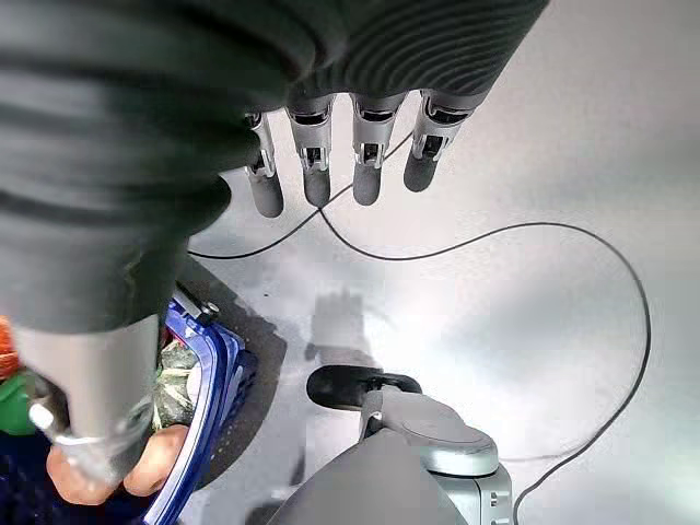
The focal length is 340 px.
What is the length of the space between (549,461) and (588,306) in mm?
256

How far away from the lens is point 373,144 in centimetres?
16.4

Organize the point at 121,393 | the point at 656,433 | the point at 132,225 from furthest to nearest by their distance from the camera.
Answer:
the point at 656,433, the point at 121,393, the point at 132,225

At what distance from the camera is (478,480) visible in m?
0.25

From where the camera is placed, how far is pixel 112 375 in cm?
6.6

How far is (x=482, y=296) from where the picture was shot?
57.8 cm

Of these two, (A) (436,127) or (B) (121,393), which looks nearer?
(B) (121,393)

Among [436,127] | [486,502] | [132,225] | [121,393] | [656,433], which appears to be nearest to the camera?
[132,225]

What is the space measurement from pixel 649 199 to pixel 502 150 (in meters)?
0.25

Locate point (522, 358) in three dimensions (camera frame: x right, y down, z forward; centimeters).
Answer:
(31.0, 13.1, 56.7)

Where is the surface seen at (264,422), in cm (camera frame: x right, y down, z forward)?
(-11.6, 24.5, 58.8)

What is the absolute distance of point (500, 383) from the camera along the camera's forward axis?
1.860 ft

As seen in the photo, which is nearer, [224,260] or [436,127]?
[436,127]

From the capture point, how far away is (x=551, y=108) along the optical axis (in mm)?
596

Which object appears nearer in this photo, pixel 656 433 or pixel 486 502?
pixel 486 502

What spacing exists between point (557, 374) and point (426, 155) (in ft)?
1.82

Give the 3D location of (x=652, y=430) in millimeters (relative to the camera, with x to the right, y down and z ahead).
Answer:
(513, 244, 549)

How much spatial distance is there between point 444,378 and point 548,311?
0.666 feet

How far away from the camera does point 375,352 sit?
0.58 m

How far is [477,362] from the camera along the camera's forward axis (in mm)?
572

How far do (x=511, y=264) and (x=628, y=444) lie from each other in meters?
0.34

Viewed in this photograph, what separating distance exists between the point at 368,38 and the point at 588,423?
2.273 ft

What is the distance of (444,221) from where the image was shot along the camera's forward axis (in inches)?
23.47
